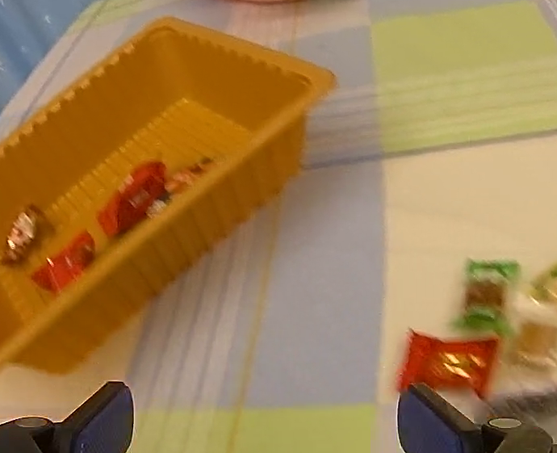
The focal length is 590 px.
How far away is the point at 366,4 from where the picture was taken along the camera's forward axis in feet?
1.753

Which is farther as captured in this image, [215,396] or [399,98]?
[399,98]

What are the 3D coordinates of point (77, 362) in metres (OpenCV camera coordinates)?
(-0.122, 0.082, 0.349)

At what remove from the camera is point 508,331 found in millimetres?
269

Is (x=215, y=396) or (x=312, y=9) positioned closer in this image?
(x=215, y=396)

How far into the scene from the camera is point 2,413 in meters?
0.341

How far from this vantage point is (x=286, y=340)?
317 mm

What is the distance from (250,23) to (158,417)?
408 mm

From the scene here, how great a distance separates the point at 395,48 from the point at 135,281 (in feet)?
0.915

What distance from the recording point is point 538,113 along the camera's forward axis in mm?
370

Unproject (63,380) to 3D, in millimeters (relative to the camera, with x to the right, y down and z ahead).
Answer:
(-131, 94, 345)

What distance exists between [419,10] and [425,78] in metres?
0.105

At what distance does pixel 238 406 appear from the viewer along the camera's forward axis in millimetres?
299

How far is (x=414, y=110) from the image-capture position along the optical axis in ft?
1.344

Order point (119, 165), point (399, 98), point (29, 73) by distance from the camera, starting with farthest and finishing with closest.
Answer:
1. point (29, 73)
2. point (119, 165)
3. point (399, 98)

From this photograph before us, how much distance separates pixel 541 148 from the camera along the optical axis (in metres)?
0.348

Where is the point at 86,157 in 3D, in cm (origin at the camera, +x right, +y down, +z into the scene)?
(-15.5, -5.6, 47.1)

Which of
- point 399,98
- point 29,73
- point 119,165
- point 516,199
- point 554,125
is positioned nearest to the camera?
point 516,199

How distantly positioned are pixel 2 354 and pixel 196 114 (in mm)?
262

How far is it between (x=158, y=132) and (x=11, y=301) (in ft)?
0.585

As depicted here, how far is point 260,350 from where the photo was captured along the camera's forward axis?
0.317 metres

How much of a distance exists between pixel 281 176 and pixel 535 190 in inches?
6.24

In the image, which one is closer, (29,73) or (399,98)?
(399,98)
